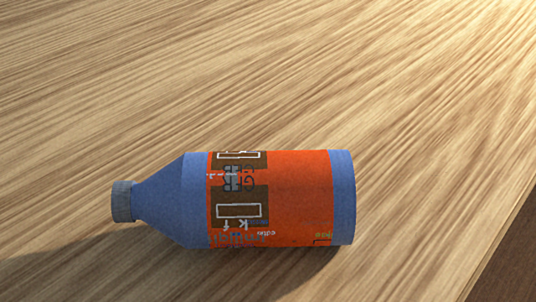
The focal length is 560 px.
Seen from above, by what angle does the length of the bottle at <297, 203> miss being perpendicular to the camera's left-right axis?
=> 88 deg
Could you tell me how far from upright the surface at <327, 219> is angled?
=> 14 deg
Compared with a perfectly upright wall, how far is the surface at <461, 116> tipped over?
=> 90 deg
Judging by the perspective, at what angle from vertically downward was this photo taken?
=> 56 deg
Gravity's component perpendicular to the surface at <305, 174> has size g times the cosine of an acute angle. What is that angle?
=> 25 deg
